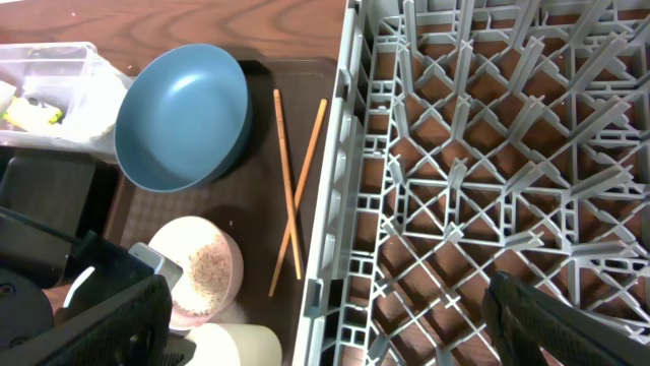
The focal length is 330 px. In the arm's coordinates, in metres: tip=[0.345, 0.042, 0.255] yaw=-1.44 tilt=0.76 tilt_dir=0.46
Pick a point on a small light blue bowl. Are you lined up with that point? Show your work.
Small light blue bowl: pixel (184, 116)
Going straight down, the gripper lands at: (397, 284)
Gap right in the image ≈ -0.285 m
Gap up in the image ≈ 0.225 m
Image right, in the arm's axes = (cos(yaw), sin(yaw)) = (cos(-1.44), sin(-1.44)) = (0.130, -0.991)
Image up, in the arm's axes = (-sin(yaw), cos(yaw)) = (0.991, 0.130)
Move = gap right × image right + gap up × image up = -0.285 × (0.130, -0.991) + 0.225 × (0.991, 0.130) = (0.186, 0.312) m
New position = tip + move = (0.345, 0.042) + (0.186, 0.312) = (0.531, 0.354) m
Distance to move = √(0.186² + 0.312²) = 0.363 m
Lined up (within 0.02 m)? 0.363 ≥ 0.02, so no
